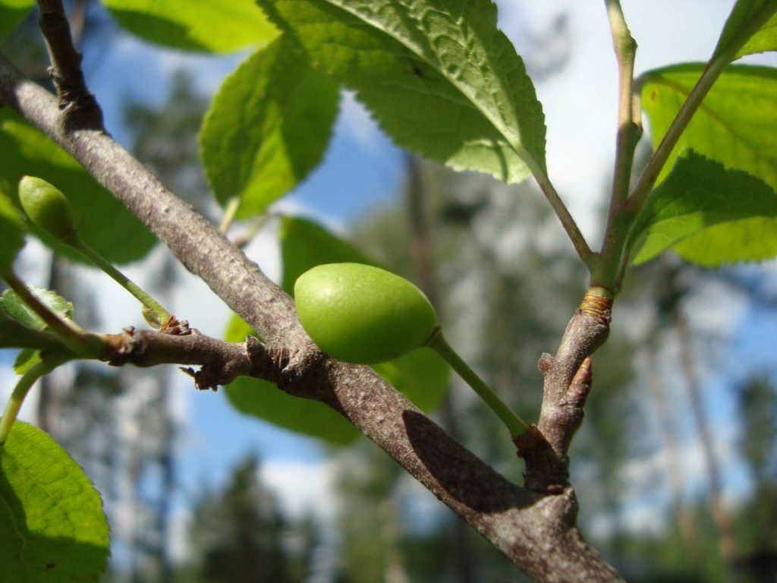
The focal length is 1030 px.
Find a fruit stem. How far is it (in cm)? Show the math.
Position in the image: (478, 385)
Edges: (431, 335), (523, 433)
Apparent size = sqrt((523 - 431)**2 + (433 - 335)**2) = 134 px
True size ~ 1.4 cm
Depth = focal length * true size / apparent size = 1030 * 1.4 / 134 = 10.8 cm
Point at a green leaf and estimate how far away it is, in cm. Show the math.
Position in the image: (266, 127)
Edges: (226, 204), (300, 54)
Apparent size = sqrt((300 - 226)**2 + (204 - 54)**2) = 167 px
True size ~ 2.8 cm
Depth = focal length * true size / apparent size = 1030 * 2.8 / 167 = 17.3 cm
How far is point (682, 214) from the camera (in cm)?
12.2
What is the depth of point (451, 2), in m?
0.12
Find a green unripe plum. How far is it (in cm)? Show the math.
Position in the image: (363, 312)
Edges: (294, 294), (432, 330)
Apparent size = sqrt((432 - 294)**2 + (330 - 294)**2) = 143 px
True size ~ 1.5 cm
Depth = focal length * true size / apparent size = 1030 * 1.5 / 143 = 10.8 cm
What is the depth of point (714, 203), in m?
0.12
